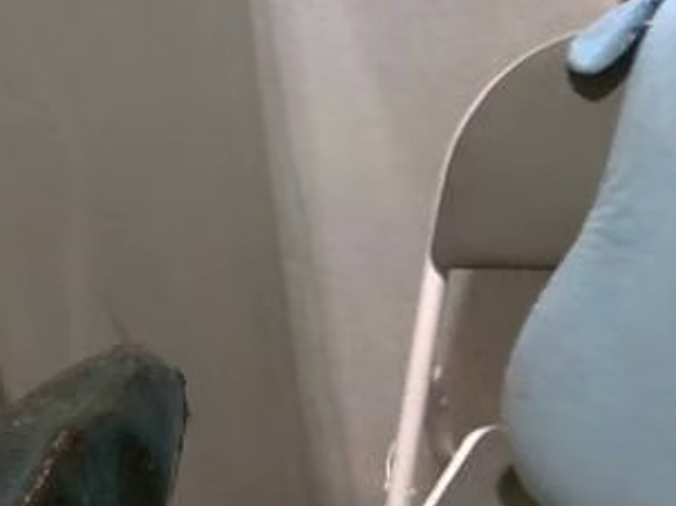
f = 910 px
The spot at pixel x=1, y=265 has a depth from the camera of 474 millimetres.
Straight-line distance, the spot at pixel x=1, y=265 to the spot at pixel x=108, y=314: 99 millimetres.
The z-distance from the camera to the spot at pixel x=68, y=493 is 71 millimetres.
The Euclidean distance from the spot at pixel x=68, y=493 to the spot at pixel x=83, y=397 measures 12 millimetres.
The distance from the camera to the spot at pixel x=83, y=397 is 82 millimetres.
By my estimate, the spot at pixel x=625, y=164 is 585 millimetres from the camera.
Along the camera's viewing axis, the spot at pixel x=489, y=424 is 808 millimetres out.
